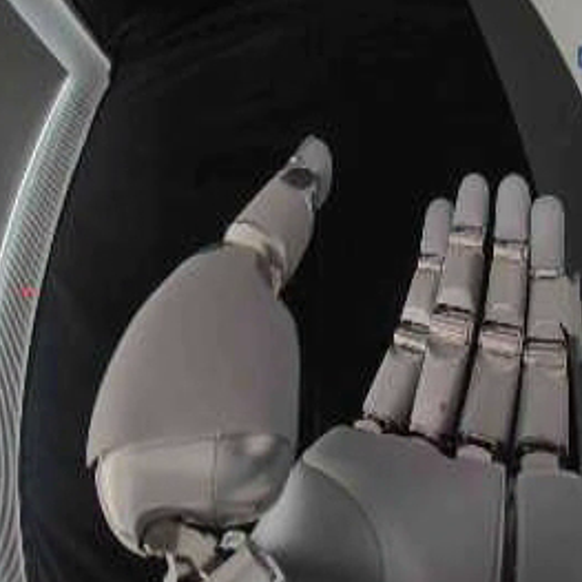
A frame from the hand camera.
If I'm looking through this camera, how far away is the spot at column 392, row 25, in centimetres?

approximately 80.1 cm

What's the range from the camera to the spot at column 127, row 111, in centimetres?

approximately 128.7 cm

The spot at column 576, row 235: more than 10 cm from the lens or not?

yes

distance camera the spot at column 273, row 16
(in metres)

approximately 1.030 m

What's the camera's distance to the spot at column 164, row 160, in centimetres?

approximately 106.4 cm

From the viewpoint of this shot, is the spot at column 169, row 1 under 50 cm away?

no

